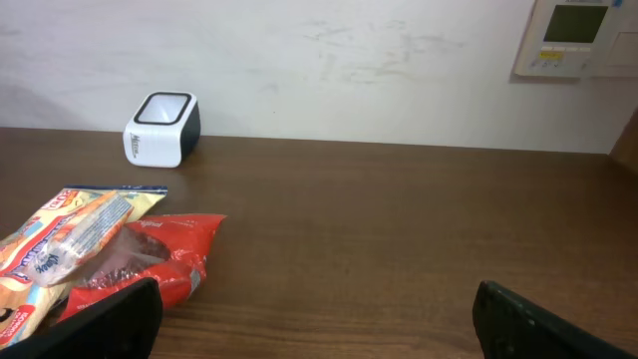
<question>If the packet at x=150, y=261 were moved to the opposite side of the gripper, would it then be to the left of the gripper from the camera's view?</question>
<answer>No</answer>
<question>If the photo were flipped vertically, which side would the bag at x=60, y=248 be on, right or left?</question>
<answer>Left</answer>
